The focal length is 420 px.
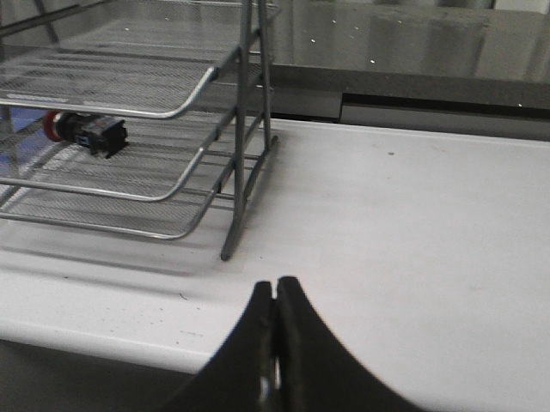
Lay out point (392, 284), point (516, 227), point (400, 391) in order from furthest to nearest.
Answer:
point (516, 227), point (392, 284), point (400, 391)

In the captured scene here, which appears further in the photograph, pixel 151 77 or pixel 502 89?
pixel 502 89

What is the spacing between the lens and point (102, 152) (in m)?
0.409

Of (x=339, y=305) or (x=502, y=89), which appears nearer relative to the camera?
(x=339, y=305)

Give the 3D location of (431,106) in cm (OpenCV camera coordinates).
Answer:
(25.2, -14.2, 67.3)

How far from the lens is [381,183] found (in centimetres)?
56.2

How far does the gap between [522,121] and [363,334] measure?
483mm

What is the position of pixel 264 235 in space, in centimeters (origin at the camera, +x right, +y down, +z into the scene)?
(-0.9, 4.4, 46.7)

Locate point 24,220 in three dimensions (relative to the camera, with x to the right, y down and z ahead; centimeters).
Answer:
(-24.2, 2.4, 41.6)

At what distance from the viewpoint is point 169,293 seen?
15.58 inches

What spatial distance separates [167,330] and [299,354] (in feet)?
1.025

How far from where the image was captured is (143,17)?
62.9 cm

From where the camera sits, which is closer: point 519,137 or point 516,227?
point 516,227

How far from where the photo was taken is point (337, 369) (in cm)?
7.0

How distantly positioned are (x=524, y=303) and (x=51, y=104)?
454 mm

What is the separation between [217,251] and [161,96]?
0.167 metres

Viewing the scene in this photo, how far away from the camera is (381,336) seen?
0.359 metres

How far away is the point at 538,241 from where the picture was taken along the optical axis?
46.6 cm

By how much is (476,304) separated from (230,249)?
0.239 metres

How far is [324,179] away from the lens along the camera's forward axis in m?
0.567

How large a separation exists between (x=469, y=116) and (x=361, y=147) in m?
0.181

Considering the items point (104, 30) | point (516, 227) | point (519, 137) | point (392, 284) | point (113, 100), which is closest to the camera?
point (113, 100)

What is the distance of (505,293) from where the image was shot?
401 millimetres
